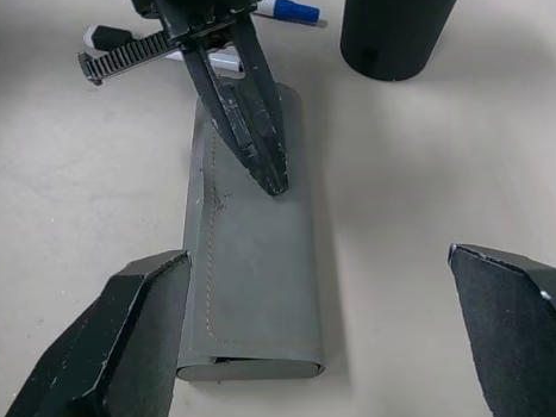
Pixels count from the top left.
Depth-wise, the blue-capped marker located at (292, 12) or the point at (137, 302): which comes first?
The point at (137, 302), by the look of it.

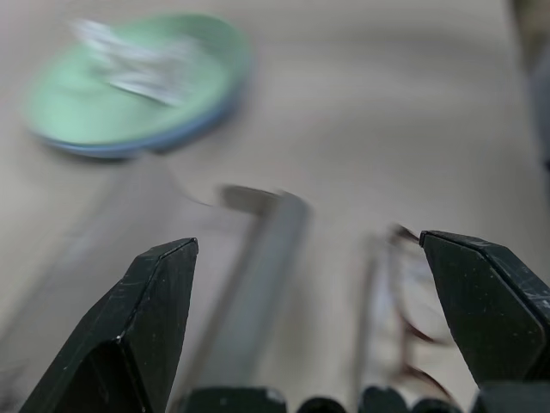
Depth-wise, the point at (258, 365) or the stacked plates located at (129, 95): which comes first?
The point at (258, 365), by the look of it.

